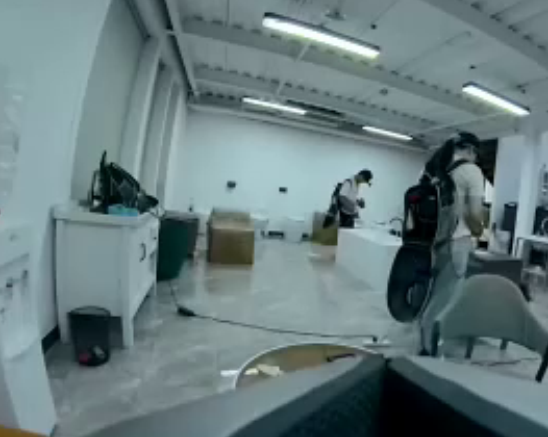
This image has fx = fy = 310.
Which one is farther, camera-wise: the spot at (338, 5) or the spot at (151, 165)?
The more distant is the spot at (151, 165).
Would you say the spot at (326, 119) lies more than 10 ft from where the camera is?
yes
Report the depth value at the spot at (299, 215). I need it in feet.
19.0 ft or so.
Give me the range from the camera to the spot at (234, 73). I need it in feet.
Roughly 16.9 ft from the viewpoint.
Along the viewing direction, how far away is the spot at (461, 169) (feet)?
5.0 ft or so.
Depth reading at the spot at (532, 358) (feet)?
Approximately 5.5 ft.
